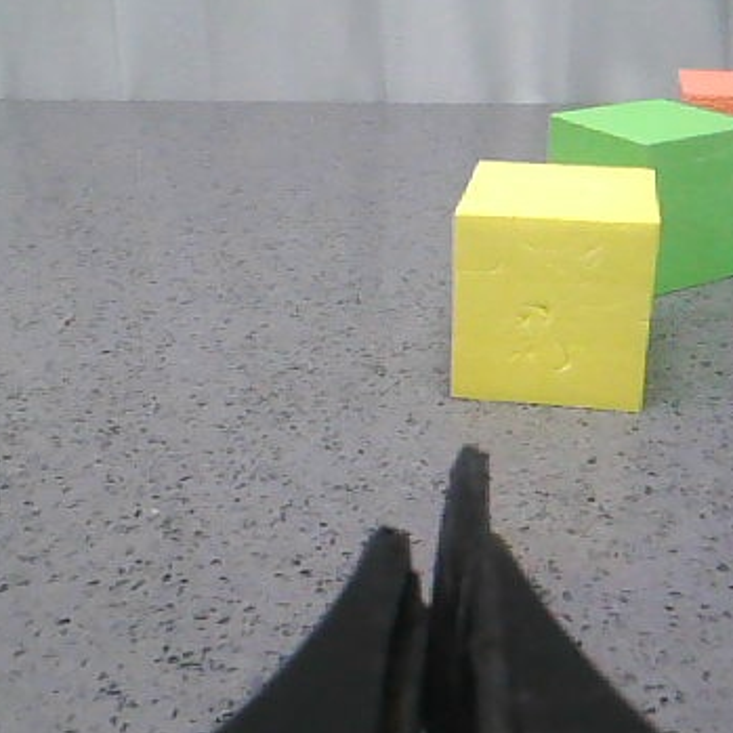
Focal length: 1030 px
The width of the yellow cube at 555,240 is 5.9 centimetres.
